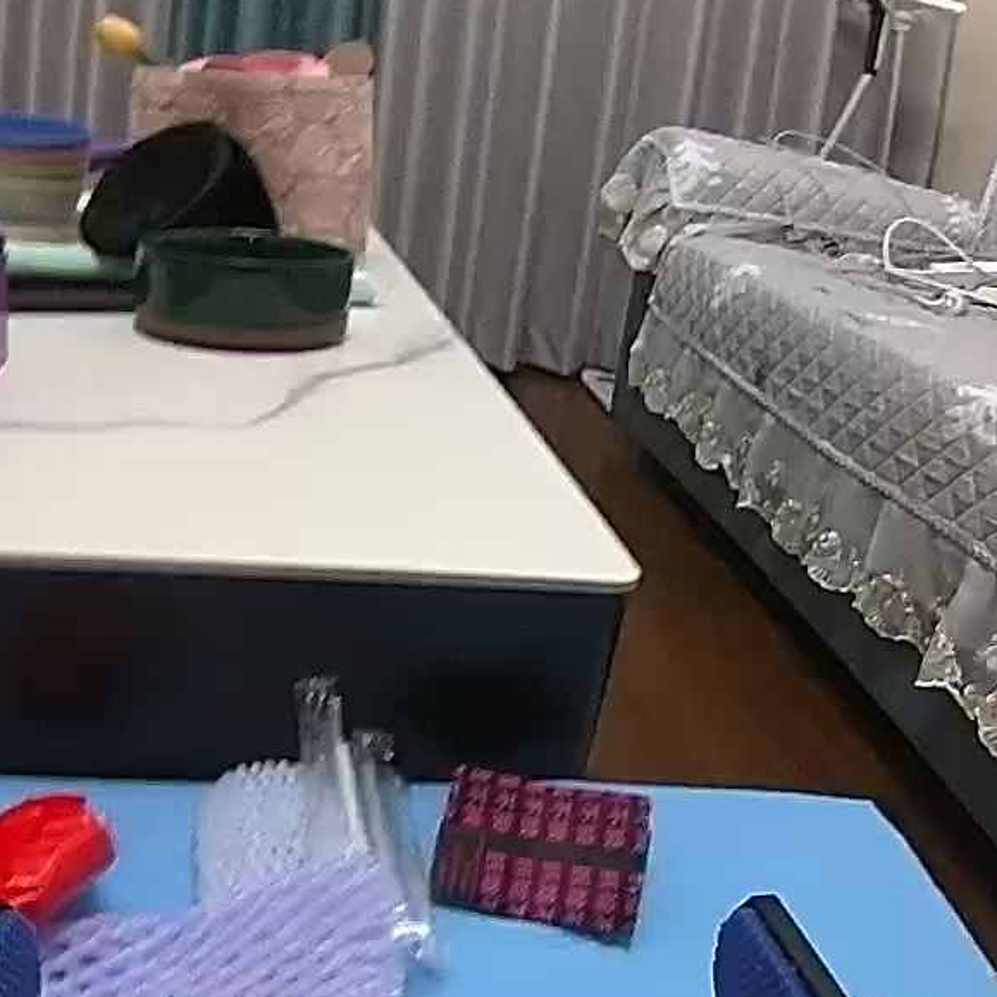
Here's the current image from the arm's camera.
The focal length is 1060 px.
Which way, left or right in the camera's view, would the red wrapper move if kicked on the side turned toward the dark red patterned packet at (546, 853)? Left.
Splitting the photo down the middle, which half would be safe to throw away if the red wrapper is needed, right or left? Right.
